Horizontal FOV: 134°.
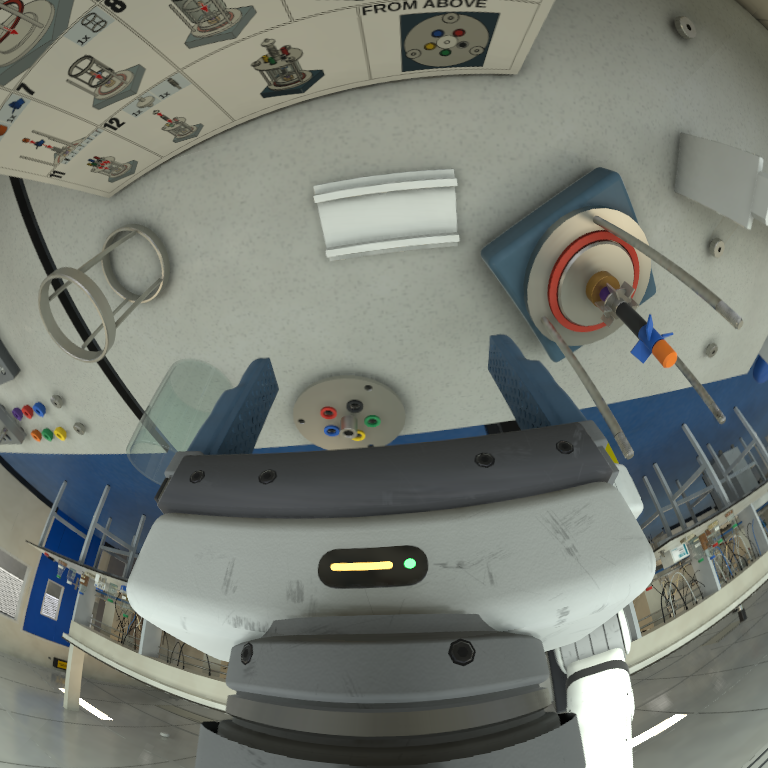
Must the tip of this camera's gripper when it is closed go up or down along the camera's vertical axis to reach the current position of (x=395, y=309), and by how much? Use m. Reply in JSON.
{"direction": "up", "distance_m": 0.071}

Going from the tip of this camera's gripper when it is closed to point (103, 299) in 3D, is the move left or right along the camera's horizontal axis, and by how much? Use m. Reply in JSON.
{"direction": "left", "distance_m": 0.231}

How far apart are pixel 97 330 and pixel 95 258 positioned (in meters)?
0.089

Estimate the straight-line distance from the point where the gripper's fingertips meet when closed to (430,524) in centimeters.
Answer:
11.3

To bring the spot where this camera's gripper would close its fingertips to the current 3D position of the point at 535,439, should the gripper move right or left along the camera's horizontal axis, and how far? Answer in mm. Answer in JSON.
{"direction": "right", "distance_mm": 39}

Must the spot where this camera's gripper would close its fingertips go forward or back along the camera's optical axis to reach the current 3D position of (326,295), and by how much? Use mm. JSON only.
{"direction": "forward", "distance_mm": 176}

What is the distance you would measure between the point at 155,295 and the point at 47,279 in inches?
5.65

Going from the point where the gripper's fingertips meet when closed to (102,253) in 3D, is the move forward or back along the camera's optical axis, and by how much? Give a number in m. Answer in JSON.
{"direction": "forward", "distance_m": 0.041}

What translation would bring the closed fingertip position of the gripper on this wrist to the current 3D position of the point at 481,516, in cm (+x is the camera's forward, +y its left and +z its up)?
(-10.7, -2.0, -3.6)

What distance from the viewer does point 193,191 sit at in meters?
0.245

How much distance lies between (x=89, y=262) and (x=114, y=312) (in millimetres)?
101

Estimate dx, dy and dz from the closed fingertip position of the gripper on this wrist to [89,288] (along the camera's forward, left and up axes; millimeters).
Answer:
(18, 236, 66)

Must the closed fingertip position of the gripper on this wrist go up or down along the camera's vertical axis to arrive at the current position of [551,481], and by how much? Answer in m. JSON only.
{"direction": "down", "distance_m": 0.032}

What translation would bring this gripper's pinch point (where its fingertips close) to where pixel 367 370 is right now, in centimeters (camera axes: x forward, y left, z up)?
(25.0, 1.9, 0.6)

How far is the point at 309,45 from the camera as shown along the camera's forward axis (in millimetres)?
131

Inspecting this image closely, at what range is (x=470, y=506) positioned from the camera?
0.203 feet

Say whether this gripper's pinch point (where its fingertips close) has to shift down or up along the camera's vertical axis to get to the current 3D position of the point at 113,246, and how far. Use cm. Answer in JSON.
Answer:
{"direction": "up", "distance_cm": 12.1}

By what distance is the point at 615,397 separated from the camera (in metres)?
0.476

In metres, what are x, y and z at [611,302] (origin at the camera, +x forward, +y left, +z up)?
(0.241, -0.206, 0.074)

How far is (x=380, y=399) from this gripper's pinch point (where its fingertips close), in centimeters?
27.1
